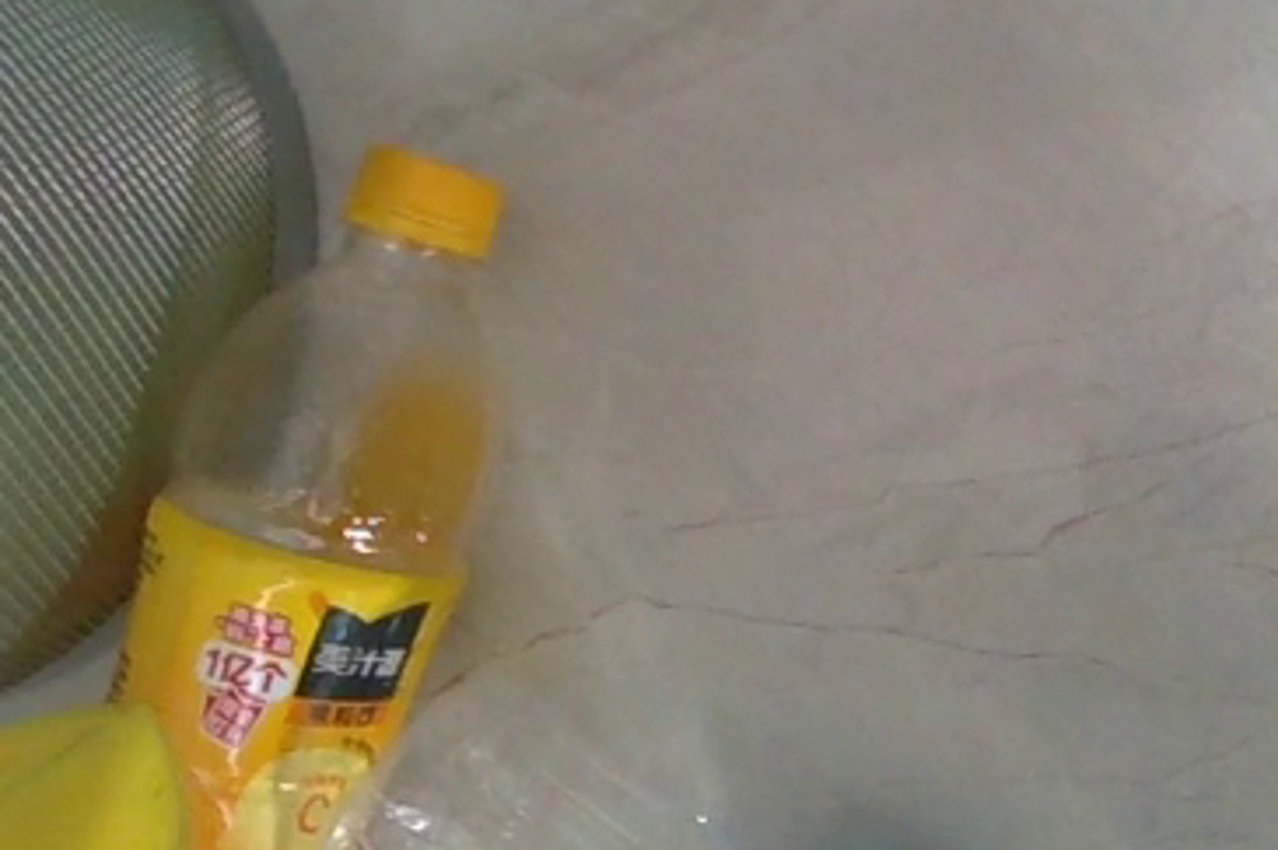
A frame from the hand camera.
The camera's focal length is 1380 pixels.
If the image is covered over from the bottom upward, is the yellow-orange cap near (414, 197) hidden before the orange-juice bottle near (299, 564)? Format: JSON
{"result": "no"}
Suppose the yellow-orange cap near (414, 197) gets bumped leftward in the photo. Does that move it toward the centre? Format: JSON
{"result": "no"}
If this picture were projected onto a translucent screen, which side would the yellow-orange cap near (414, 197) be on for someone watching from behind it: left or right? Format: JSON
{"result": "right"}
